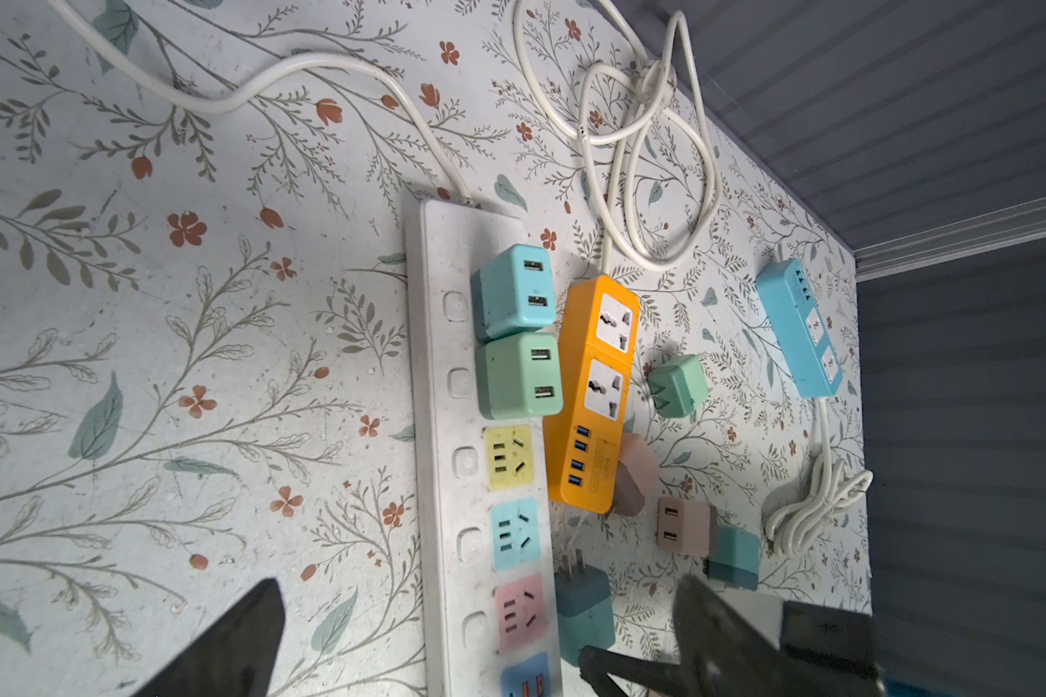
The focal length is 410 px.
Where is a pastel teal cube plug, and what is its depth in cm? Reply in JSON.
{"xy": [511, 285], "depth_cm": 21.0}
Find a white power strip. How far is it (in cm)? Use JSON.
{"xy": [491, 627], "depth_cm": 22.8}
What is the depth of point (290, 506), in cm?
21.2
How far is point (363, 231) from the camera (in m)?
0.248
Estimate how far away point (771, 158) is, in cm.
57.2
